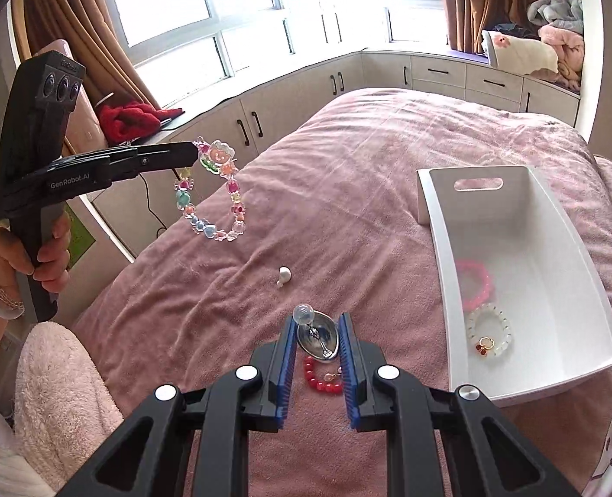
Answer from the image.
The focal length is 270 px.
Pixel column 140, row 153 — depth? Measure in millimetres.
145 mm
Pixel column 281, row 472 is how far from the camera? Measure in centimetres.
20.3 cm
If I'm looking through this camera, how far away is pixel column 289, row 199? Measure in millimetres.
466 mm
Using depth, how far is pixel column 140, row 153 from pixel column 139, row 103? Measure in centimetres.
116.1 cm
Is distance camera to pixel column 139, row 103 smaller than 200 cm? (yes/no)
Yes
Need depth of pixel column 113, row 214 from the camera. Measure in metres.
0.724 m
